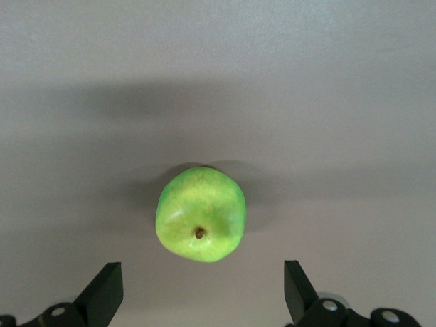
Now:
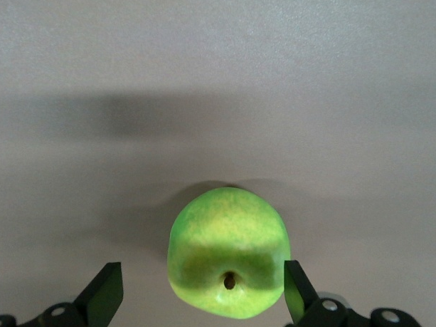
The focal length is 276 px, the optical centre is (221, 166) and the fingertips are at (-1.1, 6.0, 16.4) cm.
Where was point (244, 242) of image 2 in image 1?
[206, 204]
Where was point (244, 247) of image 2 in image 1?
[206, 208]
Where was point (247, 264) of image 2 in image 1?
[210, 220]
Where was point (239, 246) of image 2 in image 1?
[203, 207]
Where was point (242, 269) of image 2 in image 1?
[206, 223]
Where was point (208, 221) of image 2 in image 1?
[182, 190]
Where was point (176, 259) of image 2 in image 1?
[160, 218]
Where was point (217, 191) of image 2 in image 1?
[191, 170]
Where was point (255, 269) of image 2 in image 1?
[215, 223]
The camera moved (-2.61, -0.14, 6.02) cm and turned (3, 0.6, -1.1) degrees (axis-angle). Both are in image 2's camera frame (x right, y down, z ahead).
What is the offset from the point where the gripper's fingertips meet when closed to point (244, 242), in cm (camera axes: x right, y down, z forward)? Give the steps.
In image 1: (206, 204)
Lens distortion: small
Corrected for the turn = (206, 204) rotated by (-3, -0.6, 1.1) degrees = (202, 219)
Disparity in x = 202 − 244 = -42 px
Pixels from centre = 202 − 221 = -19 px
Depth = (focal length × move right − pixels from centre × move ahead) ÷ disparity = (276 × (-2.61) − (-19) × 6.02) ÷ (-42) = (-720.36 − (-114.38)) ÷ (-42) = -605.98 ÷ (-42) = 14.4 cm
Right of the camera = (x − centre x) × depth ÷ focal length = (244 − 221) × 14.4 ÷ 276 = 1.2 cm
Down from the camera = (y − centre y) × depth ÷ focal length = (242 − 166) × 14.4 ÷ 276 = 4.0 cm
Offset = (right, down, depth) − fingertips = (1.2, 4.0, 14.4) − (-1.1, 6.0, 16.4) = (2.3, -2.0, -2.0) cm
Between the fingers? no
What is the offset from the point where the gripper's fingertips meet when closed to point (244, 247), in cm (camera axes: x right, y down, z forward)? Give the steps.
In image 1: (206, 208)
Lens distortion: small
Corrected for the turn = (206, 208) rotated by (-3, -0.6, 1.1) degrees = (202, 223)
Disparity in x = 202 − 244 = -42 px
Pixels from centre = 202 − 221 = -19 px
Depth = (focal length × move right − pixels from centre × move ahead) ÷ disparity = (276 × (-2.61) − (-19) × 6.02) ÷ (-42) = (-720.36 − (-114.38)) ÷ (-42) = -605.98 ÷ (-42) = 14.4 cm
Right of the camera = (x − centre x) × depth ÷ focal length = (244 − 221) × 14.4 ÷ 276 = 1.2 cm
Down from the camera = (y − centre y) × depth ÷ focal length = (247 − 166) × 14.4 ÷ 276 = 4.2 cm
Offset = (right, down, depth) − fingertips = (1.2, 4.2, 14.4) − (-1.1, 6.0, 16.4) = (2.3, -1.8, -2.0) cm
Between the fingers? no
